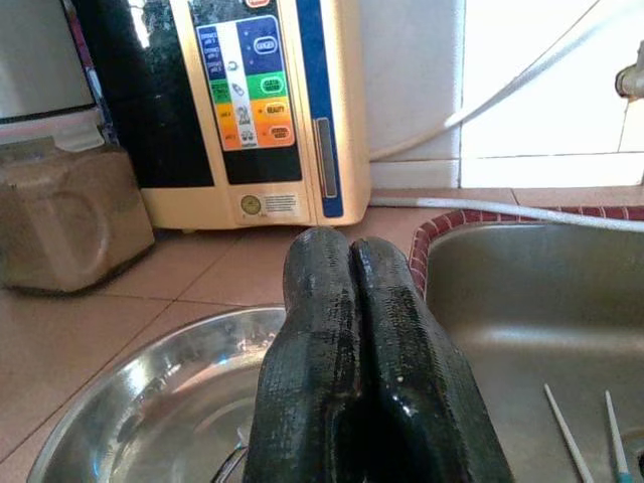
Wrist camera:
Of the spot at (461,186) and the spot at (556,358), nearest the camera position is the spot at (556,358).
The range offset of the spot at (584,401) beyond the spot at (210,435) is 18.3 cm.
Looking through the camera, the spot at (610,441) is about 35.7 cm away.
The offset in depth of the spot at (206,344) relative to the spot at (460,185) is -26.3 cm.
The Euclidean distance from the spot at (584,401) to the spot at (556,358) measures 5.2 cm.
